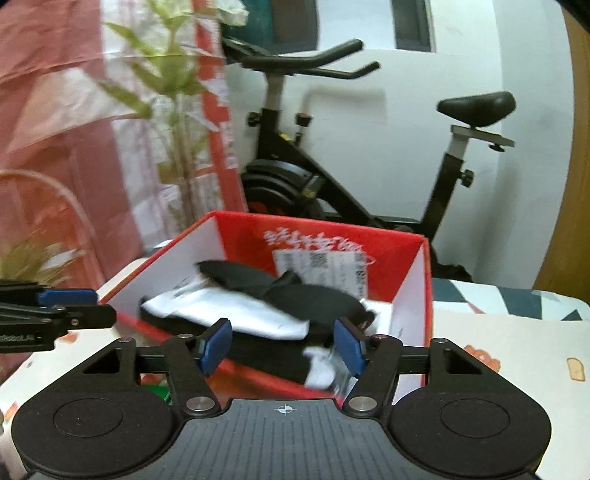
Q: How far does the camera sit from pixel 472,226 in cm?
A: 93.2cm
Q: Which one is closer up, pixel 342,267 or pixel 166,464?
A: pixel 166,464
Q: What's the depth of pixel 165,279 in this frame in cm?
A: 32.0cm
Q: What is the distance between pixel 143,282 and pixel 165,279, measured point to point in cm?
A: 3.4cm
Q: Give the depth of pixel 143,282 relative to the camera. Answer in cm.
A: 28.9cm
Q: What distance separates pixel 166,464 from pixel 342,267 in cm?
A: 33.0cm
